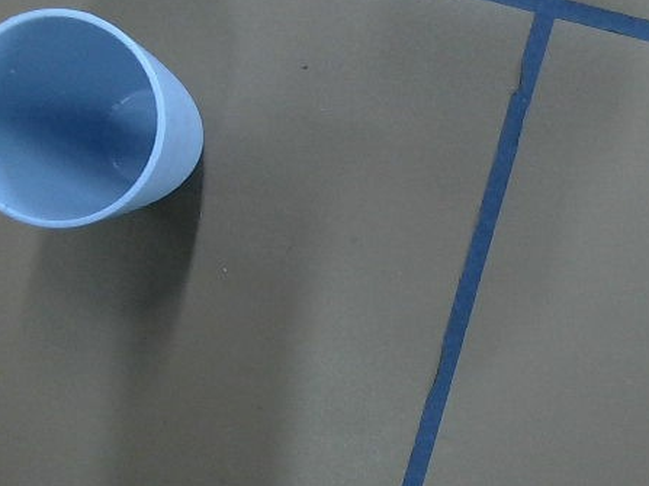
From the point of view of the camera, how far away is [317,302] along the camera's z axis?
346mm

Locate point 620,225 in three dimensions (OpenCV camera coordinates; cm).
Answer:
(14.8, -0.9, 33.2)

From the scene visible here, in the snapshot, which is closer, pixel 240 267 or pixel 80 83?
pixel 80 83

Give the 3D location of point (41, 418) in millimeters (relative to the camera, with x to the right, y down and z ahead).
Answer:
(-148, 92, 361)

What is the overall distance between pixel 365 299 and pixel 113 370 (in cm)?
13.6

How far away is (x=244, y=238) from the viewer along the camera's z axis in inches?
13.61

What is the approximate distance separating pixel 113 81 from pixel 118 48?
55 millimetres

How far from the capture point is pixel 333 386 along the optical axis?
349 millimetres

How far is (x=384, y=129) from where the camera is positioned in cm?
33.6

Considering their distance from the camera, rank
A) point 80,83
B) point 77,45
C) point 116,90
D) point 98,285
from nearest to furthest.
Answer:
1. point 77,45
2. point 80,83
3. point 116,90
4. point 98,285

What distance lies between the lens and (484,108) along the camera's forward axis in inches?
13.04

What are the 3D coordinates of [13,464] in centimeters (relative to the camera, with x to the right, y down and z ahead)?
(-16.3, 11.7, 36.5)

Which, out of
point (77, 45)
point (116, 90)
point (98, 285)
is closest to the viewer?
point (77, 45)

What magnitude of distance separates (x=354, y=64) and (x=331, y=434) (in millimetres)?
190

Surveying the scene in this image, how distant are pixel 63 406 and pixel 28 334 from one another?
42mm

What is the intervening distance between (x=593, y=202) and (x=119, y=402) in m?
0.263

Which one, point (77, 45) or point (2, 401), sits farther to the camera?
point (2, 401)

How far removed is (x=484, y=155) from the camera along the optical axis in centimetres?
33.3

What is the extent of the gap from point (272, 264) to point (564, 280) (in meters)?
0.148

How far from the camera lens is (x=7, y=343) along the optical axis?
14.13 inches

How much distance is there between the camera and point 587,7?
0.323m

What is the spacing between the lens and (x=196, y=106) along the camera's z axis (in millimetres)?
341

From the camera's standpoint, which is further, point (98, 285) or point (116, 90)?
point (98, 285)
